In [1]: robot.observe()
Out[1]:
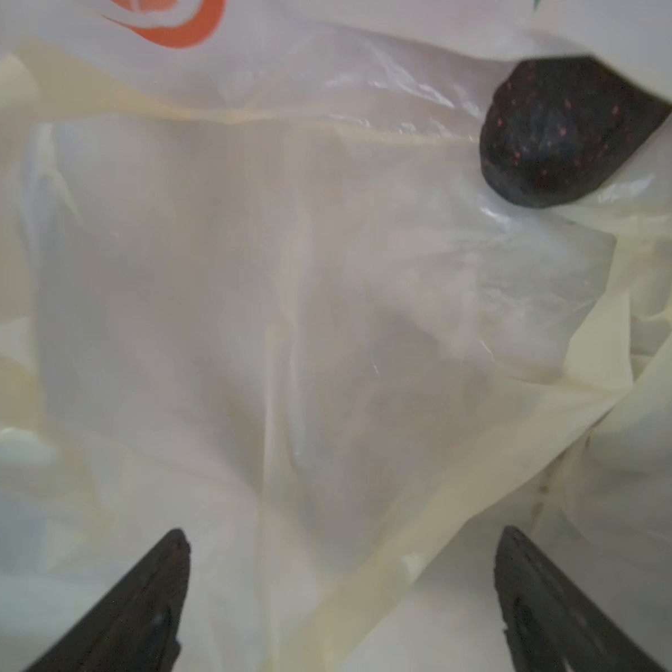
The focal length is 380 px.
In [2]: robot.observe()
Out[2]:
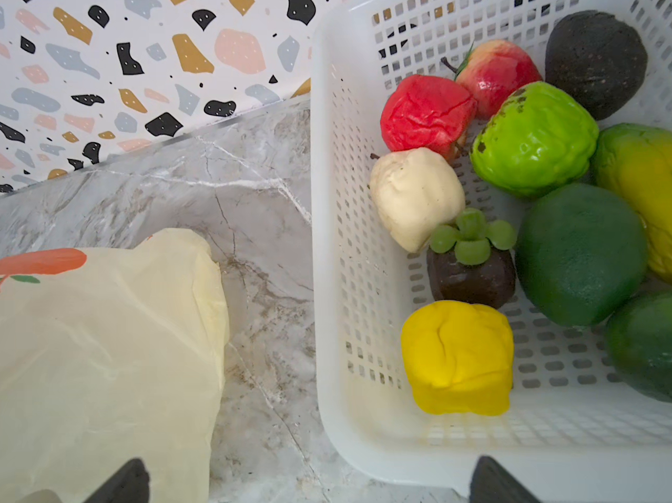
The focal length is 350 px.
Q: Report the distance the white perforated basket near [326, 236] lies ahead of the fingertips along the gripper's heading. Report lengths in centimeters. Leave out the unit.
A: 14.5
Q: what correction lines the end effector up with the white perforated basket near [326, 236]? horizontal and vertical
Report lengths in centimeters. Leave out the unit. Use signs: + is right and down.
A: 1.2, -0.8
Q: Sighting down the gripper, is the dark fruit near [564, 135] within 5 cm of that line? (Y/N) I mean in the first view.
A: N
